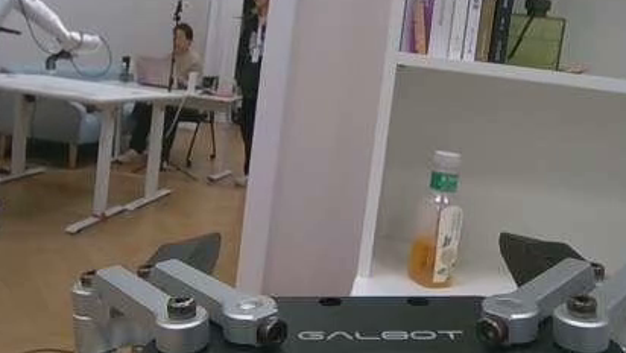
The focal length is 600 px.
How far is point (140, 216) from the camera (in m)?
3.60
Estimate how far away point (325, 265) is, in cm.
116.9
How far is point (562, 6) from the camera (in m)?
1.07
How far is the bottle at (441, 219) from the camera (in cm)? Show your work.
Physical size ≈ 6.8 cm
Edge pixels: (416, 215), (461, 223)
Size in pixels = √((461 - 416)² + (223 - 215)²) = 46 px
Depth = focal length × physical size / size in pixels = 600 × 6.8 / 46 = 88.7 cm
